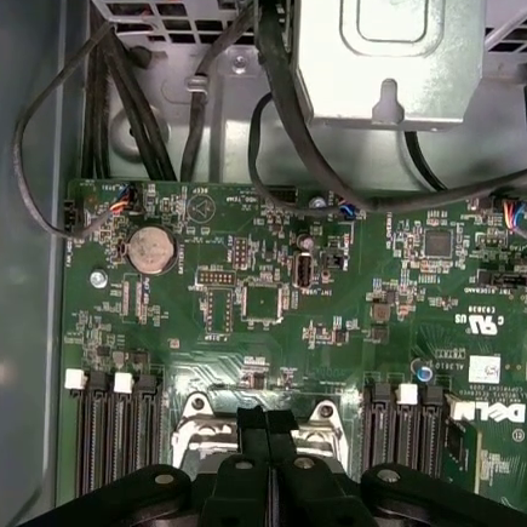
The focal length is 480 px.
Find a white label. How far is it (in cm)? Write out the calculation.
Location: (482, 366)
Edges: (469, 368), (500, 370)
Size in pixels = sqrt((500 - 469)**2 + (370 - 368)**2) = 31 px
Physical size ~ 1.3 cm
Distance from the camera = focal length * physical size / size in pixels = 480 * 1.3 / 31 = 20.1 cm
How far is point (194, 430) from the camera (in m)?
0.205
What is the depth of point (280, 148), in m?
0.221
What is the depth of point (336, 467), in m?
0.114
